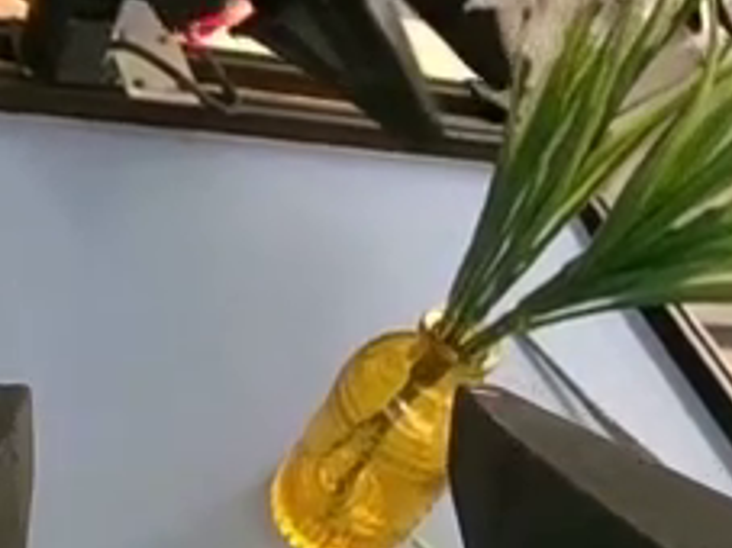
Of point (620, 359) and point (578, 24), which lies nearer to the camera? point (578, 24)
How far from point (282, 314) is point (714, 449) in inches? about 10.4 inches
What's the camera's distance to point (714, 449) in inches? about 25.5 inches
